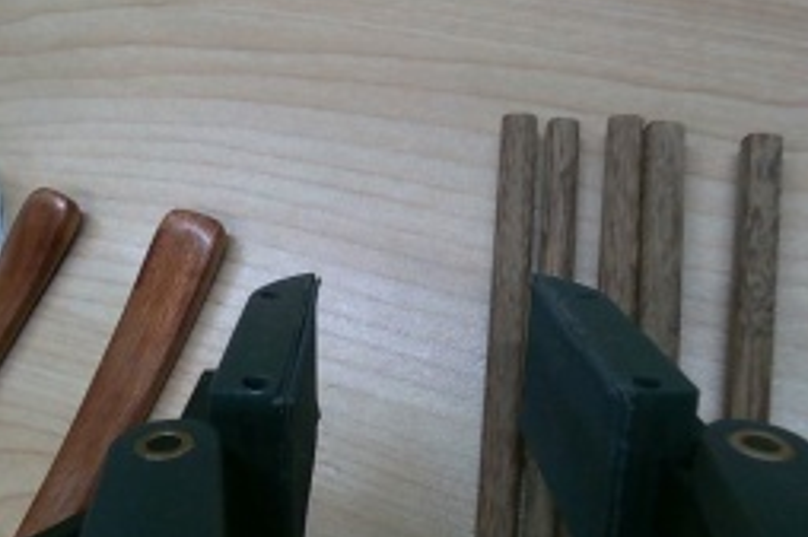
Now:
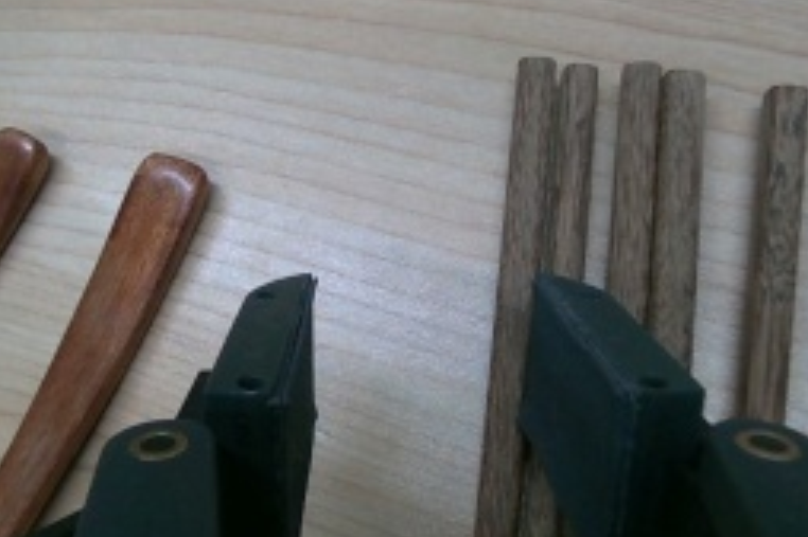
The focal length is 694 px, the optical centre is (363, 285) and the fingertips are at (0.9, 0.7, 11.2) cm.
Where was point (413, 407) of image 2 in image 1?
[417, 443]
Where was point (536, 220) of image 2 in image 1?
[521, 265]
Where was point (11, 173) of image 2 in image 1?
[45, 228]
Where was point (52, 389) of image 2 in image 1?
[82, 429]
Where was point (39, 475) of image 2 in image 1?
[70, 509]
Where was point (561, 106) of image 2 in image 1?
[545, 158]
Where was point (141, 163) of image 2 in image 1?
[164, 218]
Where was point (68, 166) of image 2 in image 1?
[97, 222]
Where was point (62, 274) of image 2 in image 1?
[91, 322]
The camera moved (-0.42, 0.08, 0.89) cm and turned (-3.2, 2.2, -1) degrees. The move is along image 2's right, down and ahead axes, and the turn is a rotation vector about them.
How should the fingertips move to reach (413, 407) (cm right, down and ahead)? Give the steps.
Same point in image 1: (417, 443)
Lens distortion: small
With the camera's turn undone = (417, 443) rotated by (3.2, -2.2, 1) degrees = (387, 403)
Disparity in x = 387 - 413 = -26 px
Pixels from centre = 387 - 363 = 24 px
Depth = (focal length * move right - pixels from centre * move ahead) / disparity = (694 * (-0.42) - 24 * 0.89) / (-26) = (-291.48 - 21.36) / (-26) = -312.84 / (-26) = 12.0 cm
Right of the camera = (x - centre x) * depth / focal length = (413 - 363) * 12.0 / 694 = 0.9 cm
Down from the camera = (y - centre y) * depth / focal length = (407 - 285) * 12.0 / 694 = 2.1 cm
Offset = (right, down, depth) - fingertips = (0.9, 2.1, 12.0) - (0.9, 0.7, 11.2) = (0.0, 1.4, 0.8) cm
Would the fingertips close on that exact spot? maybe
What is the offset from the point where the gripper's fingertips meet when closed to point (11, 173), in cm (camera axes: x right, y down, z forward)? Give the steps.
Same point in image 1: (45, 228)
Lens distortion: small
With the camera's turn undone = (45, 228) rotated by (3.2, -2.2, 1) degrees = (11, 181)
Disparity in y = 181 - 173 = 8 px, too small to triangulate
Depth: about 14.8 cm
Right of the camera = (x - centre x) * depth / focal length = (11 - 363) * 14.8 / 694 = -7.5 cm
Down from the camera = (y - centre y) * depth / focal length = (173 - 285) * 14.8 / 694 = -2.4 cm
Offset = (right, down, depth) - fingertips = (-7.5, -2.4, 14.8) - (0.9, 0.7, 11.2) = (-8.4, -3.1, 3.6) cm
Would the fingertips close on that exact spot? no
